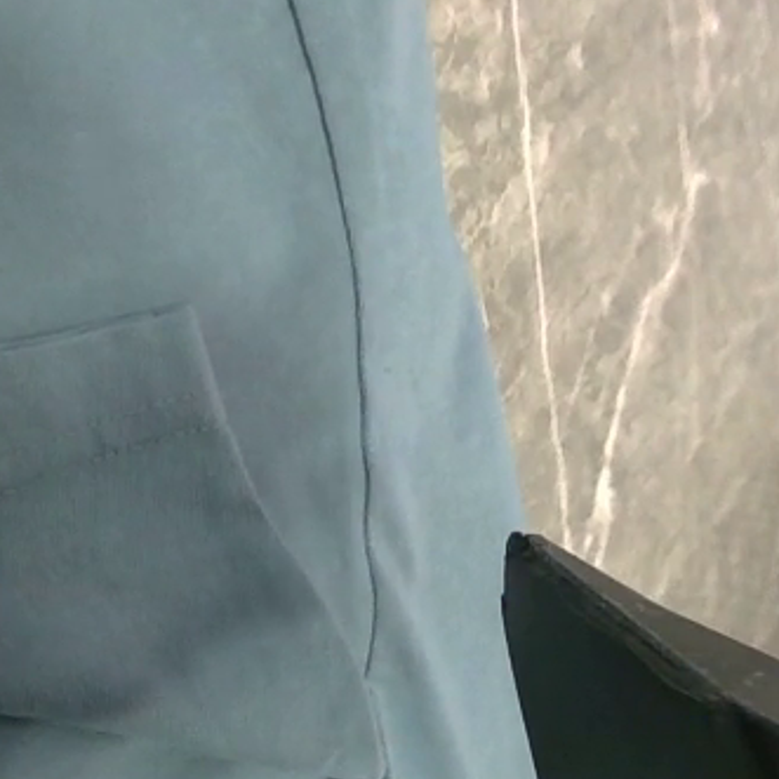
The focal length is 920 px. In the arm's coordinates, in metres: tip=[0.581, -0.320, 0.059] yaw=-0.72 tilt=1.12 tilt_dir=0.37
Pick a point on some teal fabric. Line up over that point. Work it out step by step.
Teal fabric: pixel (1, 196)
Spot straight below the gripper: (108, 536)
Error right in the picture ≈ -0.024 m
Error up in the picture ≈ 0.060 m
Picture right, in the arm's axes = (cos(yaw), sin(yaw)) = (cos(-0.72), sin(-0.72)) = (0.752, -0.659)
Picture up, in the arm's axes = (-sin(yaw), cos(yaw)) = (0.659, 0.752)
Move = error right × picture right + error up × picture up = -0.024 × (0.752, -0.659) + 0.060 × (0.659, 0.752) = (0.021, 0.061) m
New position = tip + move = (0.581, -0.320) + (0.021, 0.061) = (0.602, -0.259) m
Length of the move = √(0.021² + 0.061²) = 0.065 m
Lined up before the move (within 0.02 m)? 0.065 ≥ 0.02, so no
